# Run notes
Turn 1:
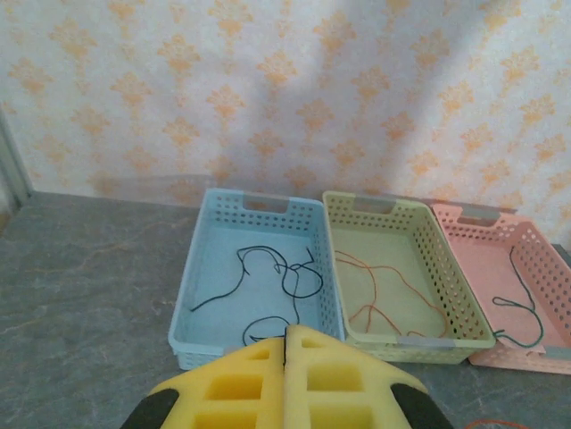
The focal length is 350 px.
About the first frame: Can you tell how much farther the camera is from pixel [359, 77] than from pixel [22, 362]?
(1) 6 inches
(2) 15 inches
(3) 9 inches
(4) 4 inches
4
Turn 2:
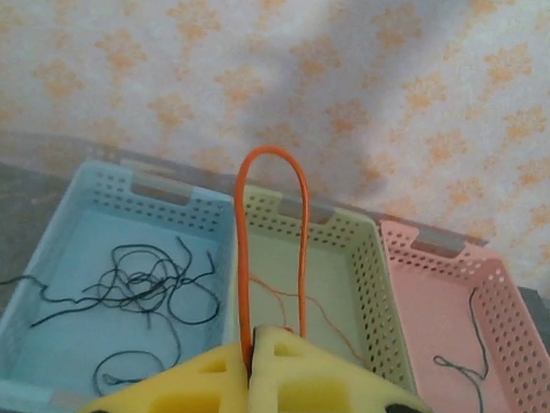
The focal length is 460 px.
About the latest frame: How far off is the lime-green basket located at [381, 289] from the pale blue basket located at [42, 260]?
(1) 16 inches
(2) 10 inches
1
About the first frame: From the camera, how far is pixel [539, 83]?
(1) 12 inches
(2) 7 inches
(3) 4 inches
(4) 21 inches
4
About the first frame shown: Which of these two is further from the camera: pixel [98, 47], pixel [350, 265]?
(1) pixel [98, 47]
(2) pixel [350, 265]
2
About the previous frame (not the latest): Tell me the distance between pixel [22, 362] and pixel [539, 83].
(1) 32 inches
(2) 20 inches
1
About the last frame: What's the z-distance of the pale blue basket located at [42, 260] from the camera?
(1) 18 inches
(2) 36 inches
1
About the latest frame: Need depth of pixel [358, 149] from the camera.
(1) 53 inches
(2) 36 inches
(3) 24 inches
3
